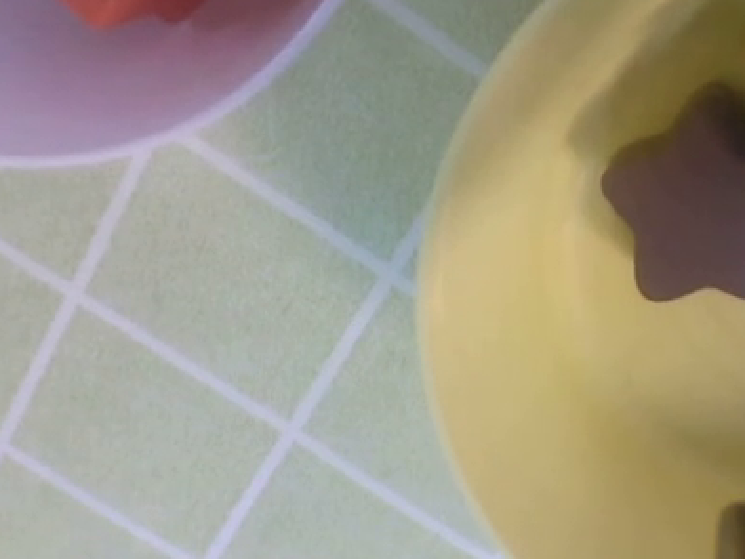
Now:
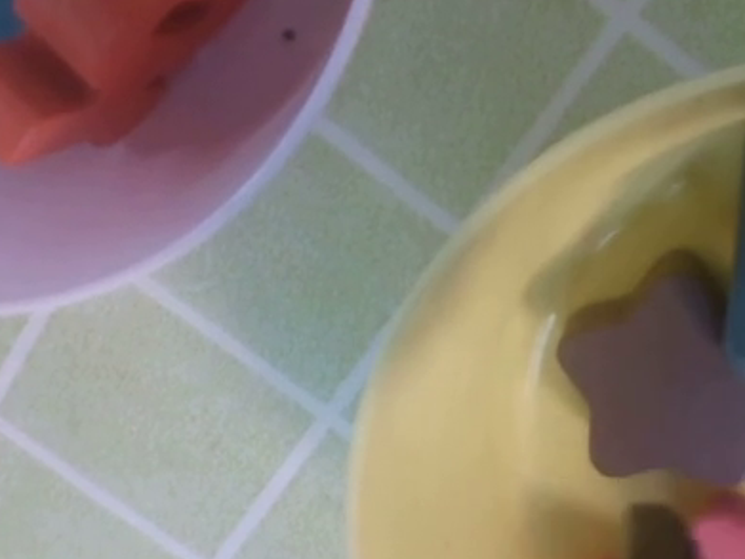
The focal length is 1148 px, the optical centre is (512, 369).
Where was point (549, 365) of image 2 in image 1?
[594, 207]
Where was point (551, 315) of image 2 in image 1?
[593, 160]
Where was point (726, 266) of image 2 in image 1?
out of view
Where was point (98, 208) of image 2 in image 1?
[173, 73]
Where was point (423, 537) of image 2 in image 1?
[487, 358]
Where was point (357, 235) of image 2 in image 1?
[407, 96]
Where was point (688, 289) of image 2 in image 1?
[720, 115]
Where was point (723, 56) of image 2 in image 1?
out of view
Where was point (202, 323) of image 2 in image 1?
[270, 192]
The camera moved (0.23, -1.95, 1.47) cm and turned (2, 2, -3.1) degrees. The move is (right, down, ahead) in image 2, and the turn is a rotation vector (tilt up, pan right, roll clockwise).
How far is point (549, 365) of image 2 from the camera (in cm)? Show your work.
Same point in image 1: (594, 207)
Lens distortion: small
Corrected for the turn = (594, 207) rotated by (-2, -2, 3.1) degrees = (561, 252)
Parallax in y = 252 - 365 = -113 px
Pixels from centre = 252 - 369 = -117 px
Depth = (focal length · move down - pixels from centre · move ahead) / parallax = (1148 · (-1.95) - (-117) · 1.47) / (-113) = (-2238.6 - (-171.99)) / (-113) = -2066.61 / (-113) = 18.3 cm
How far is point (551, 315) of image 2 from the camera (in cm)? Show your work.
Same point in image 1: (593, 160)
Lens distortion: small
Corrected for the turn = (593, 160) rotated by (-2, -2, 3.1) degrees = (562, 205)
Parallax in y = 205 - 315 = -110 px
Pixels from centre = 205 - 369 = -164 px
Depth = (focal length · move down - pixels from centre · move ahead) / parallax = (1148 · (-1.95) - (-164) · 1.47) / (-110) = (-2238.6 - (-241.08)) / (-110) = -1997.52 / (-110) = 18.2 cm
